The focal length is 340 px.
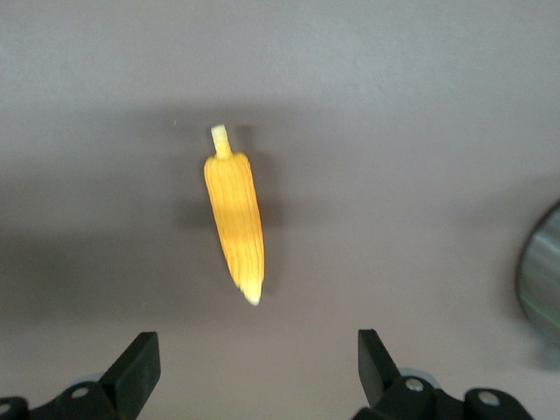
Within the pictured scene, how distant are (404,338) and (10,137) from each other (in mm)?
514

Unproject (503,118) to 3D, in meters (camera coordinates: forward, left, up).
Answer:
(0.336, -0.222, 0.093)

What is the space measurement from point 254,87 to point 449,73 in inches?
7.50

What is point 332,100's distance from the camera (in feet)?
1.114

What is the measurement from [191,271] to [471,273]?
332 mm

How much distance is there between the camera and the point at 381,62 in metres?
0.324

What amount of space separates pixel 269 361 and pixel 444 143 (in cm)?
34.1

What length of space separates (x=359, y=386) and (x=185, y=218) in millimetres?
320

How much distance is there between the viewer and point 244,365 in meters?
0.451

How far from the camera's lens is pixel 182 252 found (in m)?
0.403

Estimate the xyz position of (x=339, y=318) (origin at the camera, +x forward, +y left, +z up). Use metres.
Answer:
(0.421, -0.072, -0.133)

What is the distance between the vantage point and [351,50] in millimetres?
322

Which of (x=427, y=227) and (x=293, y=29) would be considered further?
(x=427, y=227)

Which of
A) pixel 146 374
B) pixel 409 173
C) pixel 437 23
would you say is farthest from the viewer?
pixel 409 173

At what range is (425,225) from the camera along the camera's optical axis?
1.236 ft

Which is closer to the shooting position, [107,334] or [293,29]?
[293,29]

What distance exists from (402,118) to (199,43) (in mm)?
213

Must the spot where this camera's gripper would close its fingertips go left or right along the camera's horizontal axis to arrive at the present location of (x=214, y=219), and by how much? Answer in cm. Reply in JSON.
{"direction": "left", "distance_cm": 6.7}

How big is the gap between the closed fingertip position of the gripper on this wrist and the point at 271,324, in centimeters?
27.8

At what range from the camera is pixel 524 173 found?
1.159 ft

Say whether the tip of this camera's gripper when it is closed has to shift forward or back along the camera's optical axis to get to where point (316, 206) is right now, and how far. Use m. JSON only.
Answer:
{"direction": "forward", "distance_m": 0.214}

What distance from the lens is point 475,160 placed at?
351 millimetres

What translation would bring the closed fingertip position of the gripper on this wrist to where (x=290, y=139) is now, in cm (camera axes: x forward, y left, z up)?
(19.2, -1.9, 13.5)

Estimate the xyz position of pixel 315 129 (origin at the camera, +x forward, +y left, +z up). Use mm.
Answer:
(351, -34, 84)

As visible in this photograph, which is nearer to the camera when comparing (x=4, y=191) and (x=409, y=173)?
(x=409, y=173)

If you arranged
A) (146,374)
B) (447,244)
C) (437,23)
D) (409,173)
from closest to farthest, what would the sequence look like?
(146,374), (437,23), (409,173), (447,244)

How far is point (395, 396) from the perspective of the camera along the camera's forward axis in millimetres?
99
